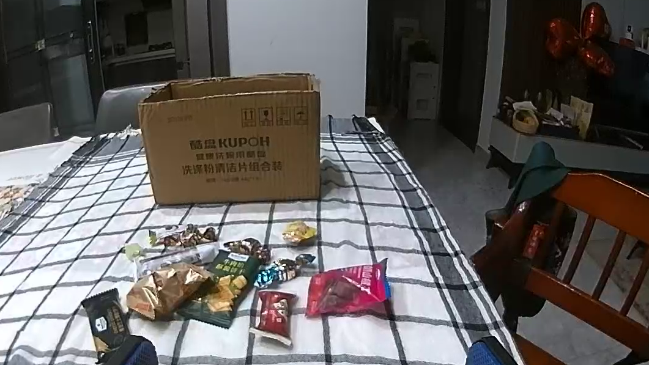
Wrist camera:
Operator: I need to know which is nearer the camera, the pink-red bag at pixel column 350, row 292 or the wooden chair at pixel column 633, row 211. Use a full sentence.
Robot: When the pink-red bag at pixel column 350, row 292 and the wooden chair at pixel column 633, row 211 are compared by distance to the camera, the closer is the pink-red bag.
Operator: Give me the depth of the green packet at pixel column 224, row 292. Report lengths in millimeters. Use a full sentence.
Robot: From the viewpoint of this photo, the green packet at pixel column 224, row 292 is 335 millimeters away.
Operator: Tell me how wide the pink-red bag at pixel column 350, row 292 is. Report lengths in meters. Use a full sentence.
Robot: Measured across, the pink-red bag at pixel column 350, row 292 comes to 0.041 meters.
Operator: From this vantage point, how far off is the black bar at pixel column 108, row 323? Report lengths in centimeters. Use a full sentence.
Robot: The black bar at pixel column 108, row 323 is at a depth of 29.8 centimeters.
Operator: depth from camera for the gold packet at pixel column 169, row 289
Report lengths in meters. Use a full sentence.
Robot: From where the picture was taken, the gold packet at pixel column 169, row 289 is about 0.312 meters away.
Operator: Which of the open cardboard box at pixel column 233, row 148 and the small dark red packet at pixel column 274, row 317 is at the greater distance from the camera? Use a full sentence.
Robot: Of the open cardboard box at pixel column 233, row 148 and the small dark red packet at pixel column 274, row 317, the one farther from the camera is the open cardboard box.
